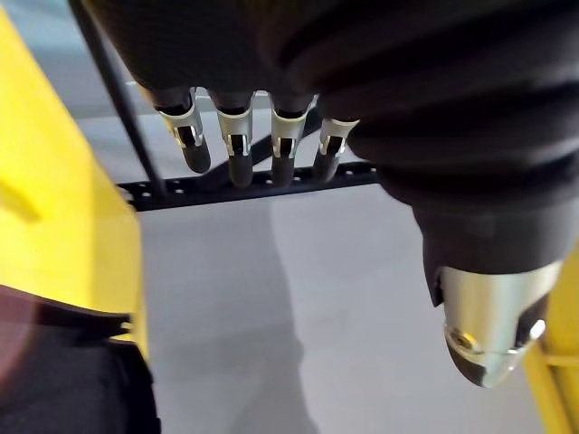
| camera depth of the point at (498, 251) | 15.3 cm |
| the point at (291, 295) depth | 72.3 cm |
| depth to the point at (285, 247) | 76.5 cm |
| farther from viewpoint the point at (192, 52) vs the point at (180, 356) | The point at (180, 356) |
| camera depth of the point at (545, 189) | 11.5 cm |
